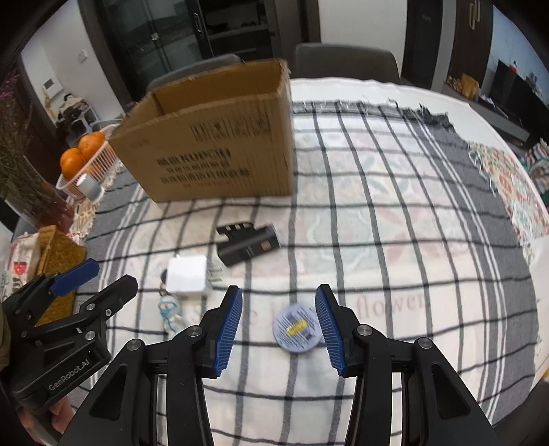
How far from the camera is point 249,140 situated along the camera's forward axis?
0.656 feet

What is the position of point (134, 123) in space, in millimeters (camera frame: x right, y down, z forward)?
(-216, -170, 231)

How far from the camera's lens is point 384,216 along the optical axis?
25.4 centimetres

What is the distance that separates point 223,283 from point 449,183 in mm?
390

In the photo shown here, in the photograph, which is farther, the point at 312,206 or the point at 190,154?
the point at 312,206

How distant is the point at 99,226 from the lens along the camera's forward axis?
0.319 m

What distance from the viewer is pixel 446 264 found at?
8.23 inches

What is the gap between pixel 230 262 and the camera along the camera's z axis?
0.241 metres

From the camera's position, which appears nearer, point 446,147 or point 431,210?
point 431,210

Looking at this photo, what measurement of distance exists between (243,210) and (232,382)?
0.711 feet

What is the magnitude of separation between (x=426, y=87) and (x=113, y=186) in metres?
3.394

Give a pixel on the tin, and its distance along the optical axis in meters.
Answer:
[297, 331], 0.187 meters

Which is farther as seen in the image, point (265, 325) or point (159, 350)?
point (265, 325)

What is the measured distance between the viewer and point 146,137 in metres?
0.189

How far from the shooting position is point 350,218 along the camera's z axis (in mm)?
259

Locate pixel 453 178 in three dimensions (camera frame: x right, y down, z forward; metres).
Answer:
(0.315, -0.104, 0.271)

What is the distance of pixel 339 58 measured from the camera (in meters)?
0.485

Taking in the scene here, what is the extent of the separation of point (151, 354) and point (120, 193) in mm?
430
